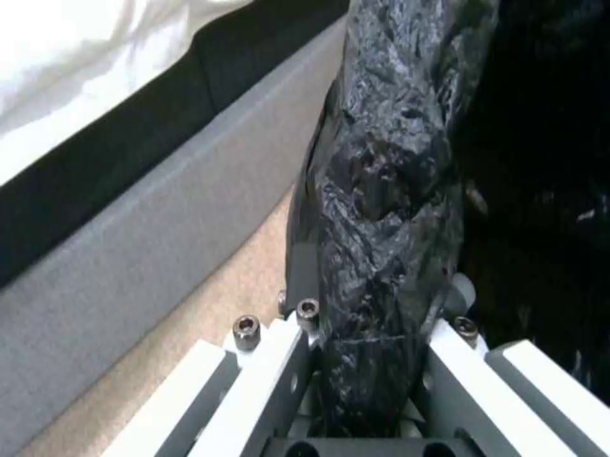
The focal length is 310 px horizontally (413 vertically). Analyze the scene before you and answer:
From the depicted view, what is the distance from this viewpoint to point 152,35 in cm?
36.2

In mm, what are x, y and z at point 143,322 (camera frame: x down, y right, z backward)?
(110, -261, -492)

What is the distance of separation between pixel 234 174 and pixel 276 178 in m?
0.11

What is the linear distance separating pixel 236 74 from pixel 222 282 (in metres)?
0.27

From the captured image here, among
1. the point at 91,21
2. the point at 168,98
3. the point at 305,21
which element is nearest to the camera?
the point at 91,21

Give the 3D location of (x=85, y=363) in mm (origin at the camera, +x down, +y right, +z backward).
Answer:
(144, -321, -446)

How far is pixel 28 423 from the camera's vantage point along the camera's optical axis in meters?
0.42

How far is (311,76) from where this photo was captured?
2.188ft

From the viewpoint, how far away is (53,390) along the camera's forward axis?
0.43m

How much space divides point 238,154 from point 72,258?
26.4 centimetres

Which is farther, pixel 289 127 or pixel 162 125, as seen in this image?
pixel 289 127

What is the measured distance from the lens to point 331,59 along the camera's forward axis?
72.0 centimetres

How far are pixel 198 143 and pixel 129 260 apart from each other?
165 mm

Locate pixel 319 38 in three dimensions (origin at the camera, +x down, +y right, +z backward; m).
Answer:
(-0.317, 0.027, -0.680)

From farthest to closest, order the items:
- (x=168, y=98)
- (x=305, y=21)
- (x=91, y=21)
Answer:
(x=305, y=21) → (x=168, y=98) → (x=91, y=21)

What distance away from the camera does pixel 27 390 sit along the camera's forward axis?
15.84 inches

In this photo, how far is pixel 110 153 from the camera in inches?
15.38

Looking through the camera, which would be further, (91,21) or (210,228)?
(210,228)

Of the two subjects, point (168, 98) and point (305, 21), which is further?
point (305, 21)

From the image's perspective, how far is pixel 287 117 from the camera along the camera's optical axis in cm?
62.6

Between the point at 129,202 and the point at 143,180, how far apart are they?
31 millimetres

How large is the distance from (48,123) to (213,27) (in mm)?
243

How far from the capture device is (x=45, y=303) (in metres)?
0.38
